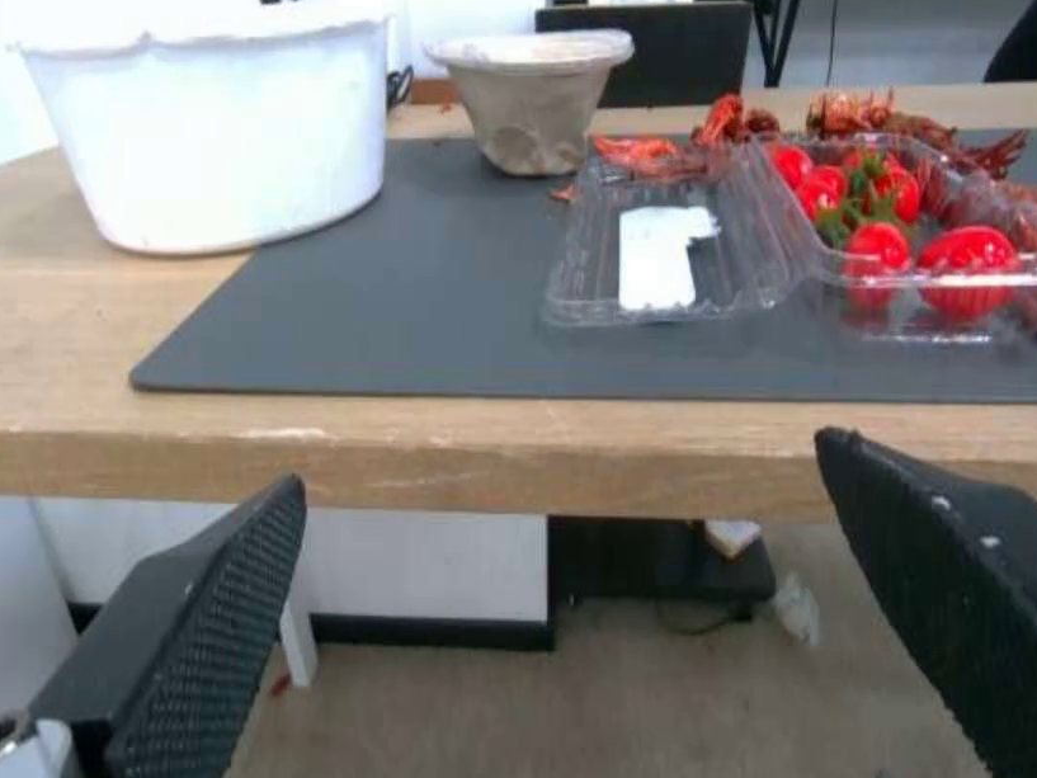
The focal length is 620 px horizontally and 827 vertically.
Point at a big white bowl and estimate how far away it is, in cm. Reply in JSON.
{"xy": [215, 119], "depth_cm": 32.5}
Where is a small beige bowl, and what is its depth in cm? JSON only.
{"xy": [531, 94], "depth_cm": 39.9}
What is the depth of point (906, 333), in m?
0.241
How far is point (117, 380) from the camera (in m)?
0.257
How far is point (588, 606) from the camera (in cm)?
119.2
